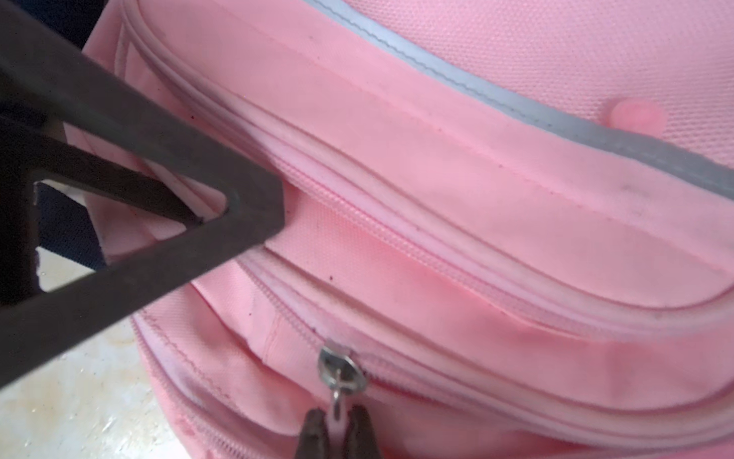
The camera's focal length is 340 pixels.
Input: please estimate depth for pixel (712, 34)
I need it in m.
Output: 0.109
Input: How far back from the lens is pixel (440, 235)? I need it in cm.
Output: 9.8
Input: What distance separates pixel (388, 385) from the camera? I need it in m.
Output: 0.099
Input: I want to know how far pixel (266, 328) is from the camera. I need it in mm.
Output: 101
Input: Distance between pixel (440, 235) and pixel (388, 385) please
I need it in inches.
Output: 1.7
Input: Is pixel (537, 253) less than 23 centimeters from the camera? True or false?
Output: True
